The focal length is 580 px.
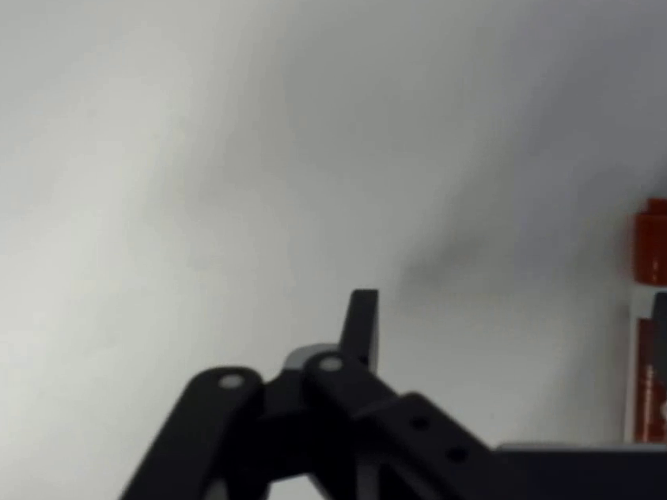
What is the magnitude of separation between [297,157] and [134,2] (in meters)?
0.068

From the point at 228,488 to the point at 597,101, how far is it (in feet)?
0.530

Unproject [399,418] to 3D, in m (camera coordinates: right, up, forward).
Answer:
(0.011, -0.027, 0.093)

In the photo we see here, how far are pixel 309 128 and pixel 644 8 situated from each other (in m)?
0.116

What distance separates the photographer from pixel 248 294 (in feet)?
0.668

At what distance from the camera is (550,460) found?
90 mm

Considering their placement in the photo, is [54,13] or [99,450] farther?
[99,450]

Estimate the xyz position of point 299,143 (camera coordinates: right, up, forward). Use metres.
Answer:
(-0.011, 0.035, 0.193)

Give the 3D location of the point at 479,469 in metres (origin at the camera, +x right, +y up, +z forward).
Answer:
(0.020, -0.031, 0.080)

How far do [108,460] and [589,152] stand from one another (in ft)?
0.655

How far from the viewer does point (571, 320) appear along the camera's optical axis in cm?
19.7

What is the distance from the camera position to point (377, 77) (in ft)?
0.617

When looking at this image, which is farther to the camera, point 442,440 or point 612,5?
point 612,5

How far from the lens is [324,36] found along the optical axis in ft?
0.614

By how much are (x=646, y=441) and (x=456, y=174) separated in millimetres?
113

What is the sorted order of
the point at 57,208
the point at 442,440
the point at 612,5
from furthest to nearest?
the point at 57,208, the point at 612,5, the point at 442,440

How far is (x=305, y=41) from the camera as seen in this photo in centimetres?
18.8

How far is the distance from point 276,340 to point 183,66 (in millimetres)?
95

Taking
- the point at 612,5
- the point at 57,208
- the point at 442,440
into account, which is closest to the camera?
the point at 442,440

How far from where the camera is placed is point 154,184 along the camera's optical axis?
0.654ft

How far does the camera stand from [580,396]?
0.201 m

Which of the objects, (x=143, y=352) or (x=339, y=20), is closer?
(x=339, y=20)

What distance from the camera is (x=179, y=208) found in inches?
7.88
